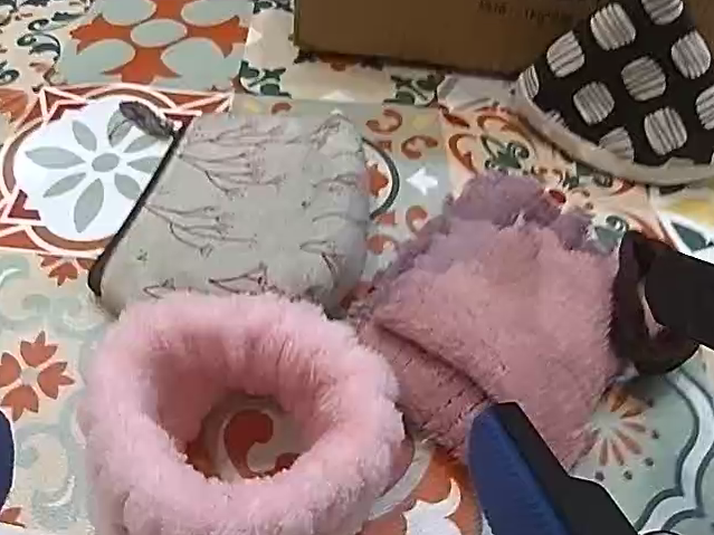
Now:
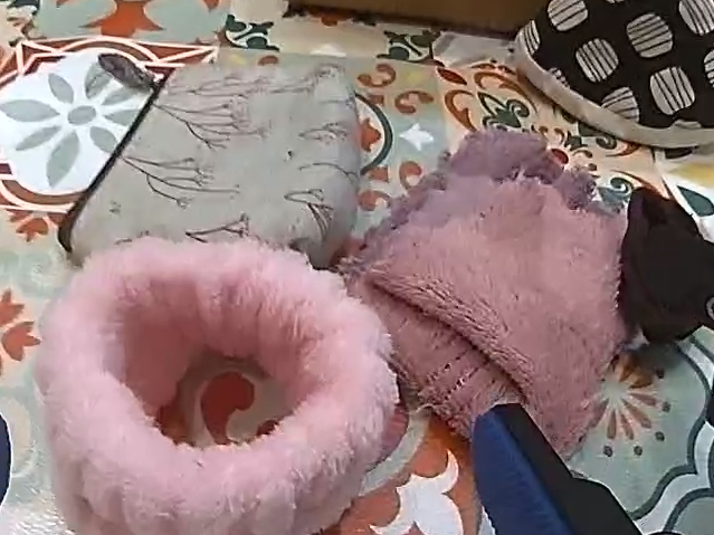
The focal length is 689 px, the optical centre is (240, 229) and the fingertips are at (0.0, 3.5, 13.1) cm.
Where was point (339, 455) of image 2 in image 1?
[351, 486]
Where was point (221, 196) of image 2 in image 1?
[240, 244]
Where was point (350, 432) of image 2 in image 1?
[361, 467]
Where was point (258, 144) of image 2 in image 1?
[273, 194]
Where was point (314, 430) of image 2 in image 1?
[329, 465]
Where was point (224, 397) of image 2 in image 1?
[245, 432]
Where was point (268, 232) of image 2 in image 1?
[285, 281]
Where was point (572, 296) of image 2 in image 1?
[565, 336]
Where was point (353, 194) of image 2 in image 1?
[363, 240]
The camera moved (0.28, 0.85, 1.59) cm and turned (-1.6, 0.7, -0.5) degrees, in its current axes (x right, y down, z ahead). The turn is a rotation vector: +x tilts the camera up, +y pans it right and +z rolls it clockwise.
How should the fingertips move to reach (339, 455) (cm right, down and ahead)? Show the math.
Match in image 1: (351, 486)
Lens distortion: too large to triangulate
Depth by eye ≈ 12.2 cm
Right of the camera ≈ 1.8 cm
Down from the camera ≈ 4.2 cm
Offset = (right, down, depth) - fingertips = (1.8, 4.2, 12.2) - (0.0, 3.5, 13.1) = (1.8, 0.7, -0.9) cm
Is that point where the fingertips would close? yes
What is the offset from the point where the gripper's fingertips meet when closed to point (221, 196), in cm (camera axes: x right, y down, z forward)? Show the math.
Match in image 1: (240, 244)
Lens distortion: small
Without the rotation = (240, 244) rotated by (1.6, -0.7, 0.5) degrees = (232, 225)
Shift in y = 225 - 196 = 29 px
Pixels from centre = 225 - 229 = -4 px
Depth = (focal length · move down - pixels from centre · move ahead) / shift = (689 · 0.85 - (-4) · 1.59) / 29 = (585.65 - (-6.36)) / 29 = 592.01 / 29 = 20.4 cm
Right of the camera = (x - centre x) · depth / focal length = (221 - 240) · 20.4 / 689 = -0.6 cm
Down from the camera = (y - centre y) · depth / focal length = (196 - 229) · 20.4 / 689 = -1.0 cm
Offset = (right, down, depth) - fingertips = (-0.6, -1.0, 20.4) - (0.0, 3.5, 13.1) = (-0.6, -4.5, 7.3) cm
Is that point where the fingertips would close? no
